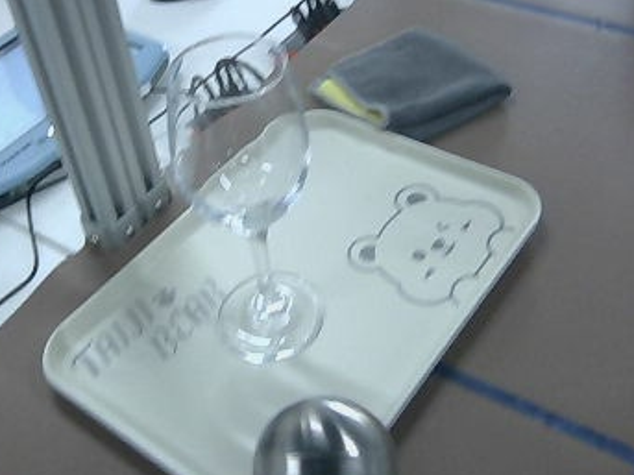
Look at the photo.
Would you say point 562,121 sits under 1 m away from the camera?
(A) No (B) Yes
(B) Yes

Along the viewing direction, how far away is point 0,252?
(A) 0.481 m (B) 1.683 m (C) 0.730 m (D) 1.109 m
(C) 0.730 m

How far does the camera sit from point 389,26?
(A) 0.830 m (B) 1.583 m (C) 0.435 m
(A) 0.830 m

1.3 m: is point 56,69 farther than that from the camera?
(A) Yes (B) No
(B) No

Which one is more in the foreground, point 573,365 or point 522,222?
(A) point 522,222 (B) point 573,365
(B) point 573,365

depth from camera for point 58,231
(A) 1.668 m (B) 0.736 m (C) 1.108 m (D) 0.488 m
(B) 0.736 m

